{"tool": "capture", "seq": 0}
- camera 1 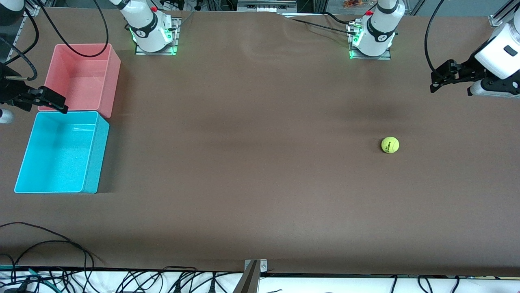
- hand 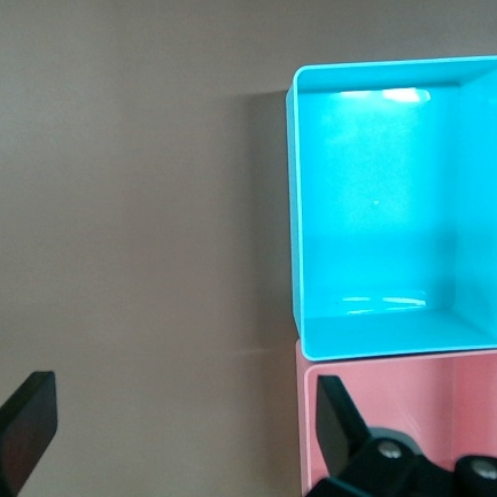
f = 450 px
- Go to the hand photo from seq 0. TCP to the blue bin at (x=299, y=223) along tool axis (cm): 30.6
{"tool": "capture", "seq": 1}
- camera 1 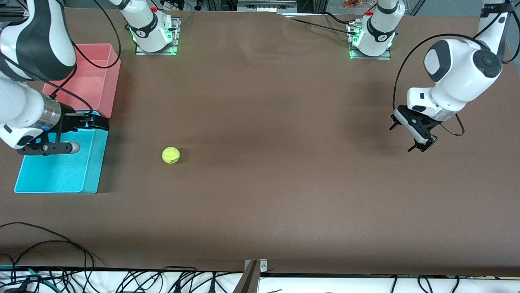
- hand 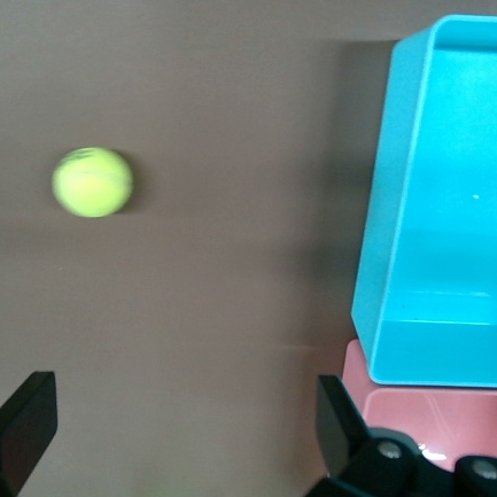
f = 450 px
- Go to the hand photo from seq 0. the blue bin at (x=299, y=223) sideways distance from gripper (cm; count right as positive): 9.7
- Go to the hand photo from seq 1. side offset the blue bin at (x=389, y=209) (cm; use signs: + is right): 16.2
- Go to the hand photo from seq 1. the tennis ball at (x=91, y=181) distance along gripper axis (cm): 25.4
